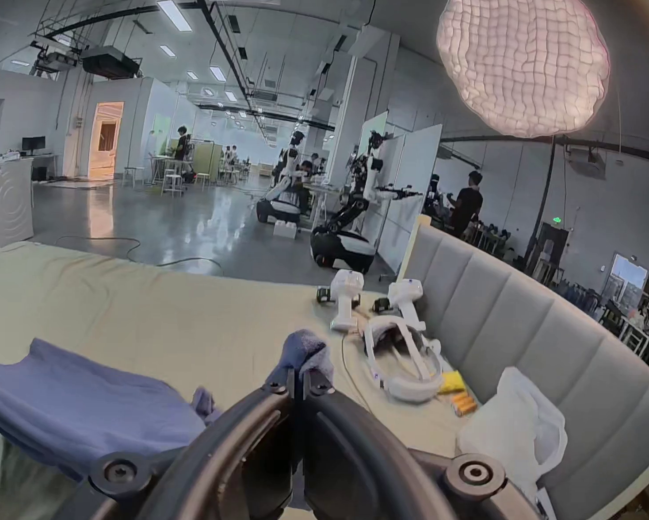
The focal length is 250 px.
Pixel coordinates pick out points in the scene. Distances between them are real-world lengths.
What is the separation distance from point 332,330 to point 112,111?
793.9 centimetres

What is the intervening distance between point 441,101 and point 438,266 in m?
7.571

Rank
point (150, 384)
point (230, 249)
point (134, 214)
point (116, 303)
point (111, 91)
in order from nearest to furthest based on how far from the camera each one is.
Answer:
1. point (150, 384)
2. point (116, 303)
3. point (230, 249)
4. point (134, 214)
5. point (111, 91)

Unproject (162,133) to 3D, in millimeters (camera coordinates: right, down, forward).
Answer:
(-4419, -3554, 5405)

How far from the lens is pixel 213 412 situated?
0.388m

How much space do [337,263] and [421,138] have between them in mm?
1764

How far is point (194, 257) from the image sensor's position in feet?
6.980

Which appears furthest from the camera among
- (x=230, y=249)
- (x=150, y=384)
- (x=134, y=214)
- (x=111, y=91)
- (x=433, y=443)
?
(x=111, y=91)

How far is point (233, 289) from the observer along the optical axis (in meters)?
0.860

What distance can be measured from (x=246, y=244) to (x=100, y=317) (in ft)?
7.914

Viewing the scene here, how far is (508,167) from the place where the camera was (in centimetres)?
630.7

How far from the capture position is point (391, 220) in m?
3.228

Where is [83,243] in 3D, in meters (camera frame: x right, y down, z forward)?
(-2.354, -0.170, 1.692)

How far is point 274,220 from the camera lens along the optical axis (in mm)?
3779

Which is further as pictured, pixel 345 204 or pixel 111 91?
pixel 111 91

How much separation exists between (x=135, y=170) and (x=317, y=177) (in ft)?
15.101

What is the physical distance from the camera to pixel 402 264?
1089 millimetres

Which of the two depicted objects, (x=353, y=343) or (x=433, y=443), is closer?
(x=433, y=443)

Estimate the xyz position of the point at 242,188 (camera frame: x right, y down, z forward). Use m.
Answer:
(-2.115, -1.870, 6.110)

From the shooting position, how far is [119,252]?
1.775 meters

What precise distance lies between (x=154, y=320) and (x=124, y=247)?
1.999m

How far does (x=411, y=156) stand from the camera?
110.97 inches

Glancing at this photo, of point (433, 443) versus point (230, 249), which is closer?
point (433, 443)
